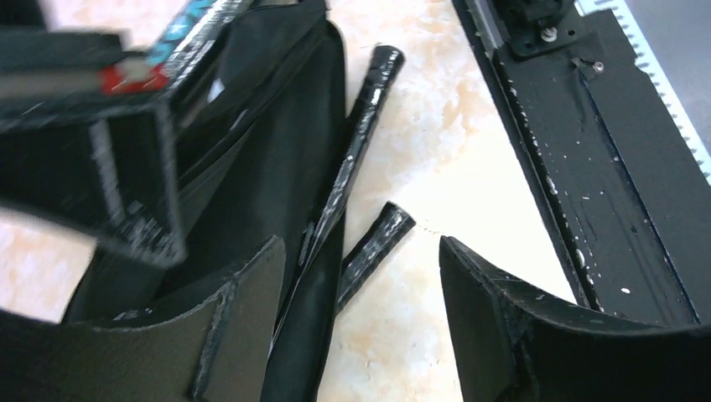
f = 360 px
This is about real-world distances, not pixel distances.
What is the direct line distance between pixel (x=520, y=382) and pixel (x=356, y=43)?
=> 36.0 cm
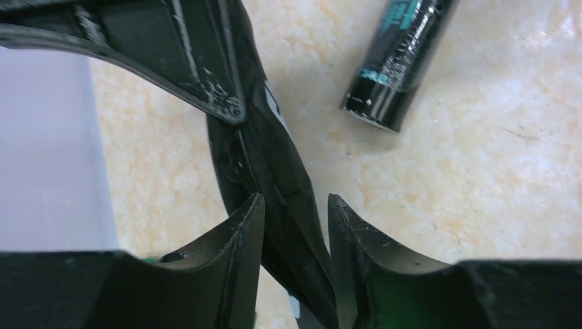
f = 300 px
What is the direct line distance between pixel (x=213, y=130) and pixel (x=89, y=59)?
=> 53.4 cm
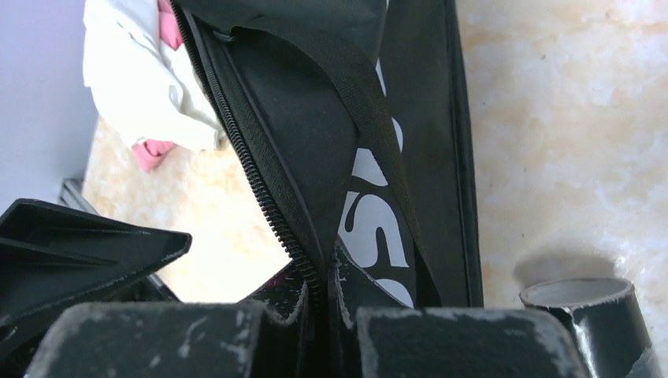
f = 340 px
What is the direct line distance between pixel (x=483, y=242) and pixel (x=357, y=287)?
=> 24.6 cm
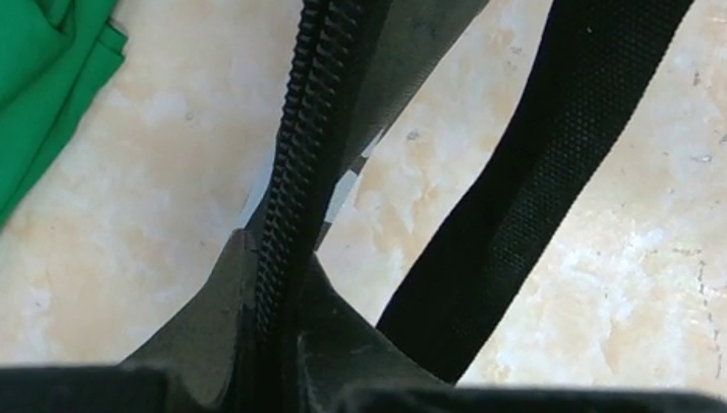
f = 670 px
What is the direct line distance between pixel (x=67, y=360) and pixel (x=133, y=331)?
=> 4.4 cm
